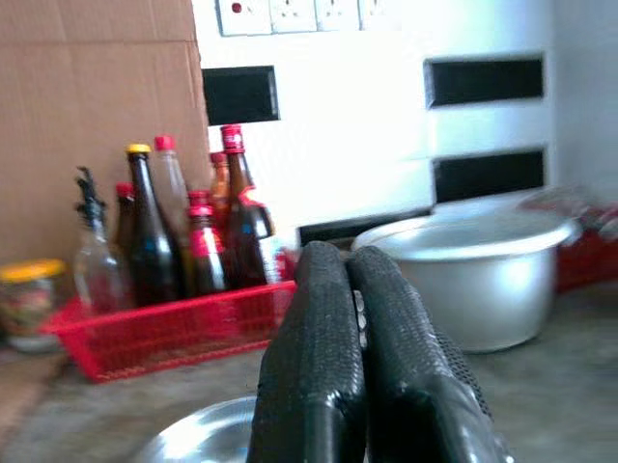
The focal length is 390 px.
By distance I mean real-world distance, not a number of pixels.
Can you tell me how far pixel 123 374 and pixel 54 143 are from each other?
0.378 m

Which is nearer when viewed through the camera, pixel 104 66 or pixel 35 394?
pixel 35 394

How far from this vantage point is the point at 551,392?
13.68 inches

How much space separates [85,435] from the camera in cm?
35.2

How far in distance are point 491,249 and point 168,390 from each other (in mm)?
357

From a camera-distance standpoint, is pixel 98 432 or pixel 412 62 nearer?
pixel 98 432

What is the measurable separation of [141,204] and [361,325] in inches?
18.43

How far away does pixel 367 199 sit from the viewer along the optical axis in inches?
29.85

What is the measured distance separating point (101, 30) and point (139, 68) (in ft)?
0.239

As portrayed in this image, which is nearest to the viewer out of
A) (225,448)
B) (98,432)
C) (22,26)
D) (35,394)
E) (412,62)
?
(225,448)

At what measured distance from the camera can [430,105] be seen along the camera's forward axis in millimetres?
775

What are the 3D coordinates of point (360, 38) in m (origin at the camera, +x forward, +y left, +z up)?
(0.727, -0.095, 0.351)

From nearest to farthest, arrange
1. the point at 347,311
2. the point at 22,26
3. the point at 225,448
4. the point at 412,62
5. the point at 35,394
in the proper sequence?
1. the point at 347,311
2. the point at 225,448
3. the point at 35,394
4. the point at 22,26
5. the point at 412,62

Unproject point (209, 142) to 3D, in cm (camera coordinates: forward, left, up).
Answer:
(66.0, 16.8, 14.3)

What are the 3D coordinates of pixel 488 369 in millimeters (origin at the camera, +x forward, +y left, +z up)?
(393, -179, -143)

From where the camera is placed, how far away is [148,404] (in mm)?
392

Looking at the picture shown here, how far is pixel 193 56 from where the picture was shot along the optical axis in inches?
25.24

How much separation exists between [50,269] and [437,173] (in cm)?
68.7

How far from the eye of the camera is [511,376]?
0.378 meters

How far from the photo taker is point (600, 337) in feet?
1.441

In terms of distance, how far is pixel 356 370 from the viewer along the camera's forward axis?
57 mm

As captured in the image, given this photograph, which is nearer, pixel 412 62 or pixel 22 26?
pixel 22 26

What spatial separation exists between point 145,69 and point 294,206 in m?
0.331
